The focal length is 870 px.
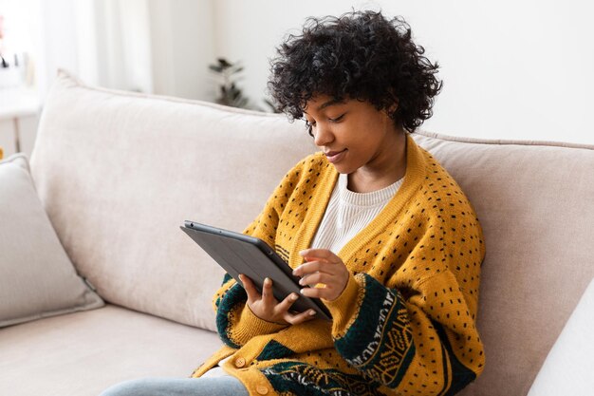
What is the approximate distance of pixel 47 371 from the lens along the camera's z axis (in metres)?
1.81

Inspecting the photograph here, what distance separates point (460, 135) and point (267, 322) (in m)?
1.49

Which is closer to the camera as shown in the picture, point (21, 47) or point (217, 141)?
point (217, 141)

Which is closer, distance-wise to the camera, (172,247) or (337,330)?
(337,330)

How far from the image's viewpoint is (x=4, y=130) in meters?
2.93

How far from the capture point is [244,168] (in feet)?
6.43

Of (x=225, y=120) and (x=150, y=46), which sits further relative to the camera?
(x=150, y=46)

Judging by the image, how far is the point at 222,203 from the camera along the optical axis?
6.50 ft

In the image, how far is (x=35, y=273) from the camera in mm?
2082

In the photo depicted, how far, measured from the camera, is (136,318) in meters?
2.10

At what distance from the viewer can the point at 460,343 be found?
1.41m

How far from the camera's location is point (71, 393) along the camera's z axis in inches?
67.5

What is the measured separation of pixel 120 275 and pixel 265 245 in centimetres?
92

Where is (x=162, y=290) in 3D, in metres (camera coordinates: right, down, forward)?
(-0.32, 0.22, 2.07)

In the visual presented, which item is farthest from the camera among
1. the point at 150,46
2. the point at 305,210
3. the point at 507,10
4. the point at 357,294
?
the point at 150,46

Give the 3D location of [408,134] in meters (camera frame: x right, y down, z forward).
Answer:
(0.21, -0.12, 1.63)

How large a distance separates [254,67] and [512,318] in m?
2.06

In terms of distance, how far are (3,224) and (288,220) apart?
0.80m

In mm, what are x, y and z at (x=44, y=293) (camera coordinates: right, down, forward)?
(-607, 230, 2088)

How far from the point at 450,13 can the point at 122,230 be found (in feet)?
4.28

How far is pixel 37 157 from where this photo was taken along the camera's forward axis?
2.33 meters

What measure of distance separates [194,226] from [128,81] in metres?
1.95

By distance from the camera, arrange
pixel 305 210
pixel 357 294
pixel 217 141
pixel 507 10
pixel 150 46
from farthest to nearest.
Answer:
pixel 150 46 → pixel 507 10 → pixel 217 141 → pixel 305 210 → pixel 357 294
